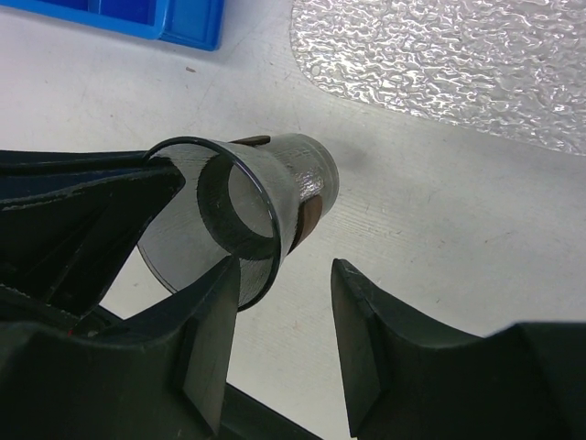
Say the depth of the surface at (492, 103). 0.274 metres.
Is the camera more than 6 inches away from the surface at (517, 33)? Yes.
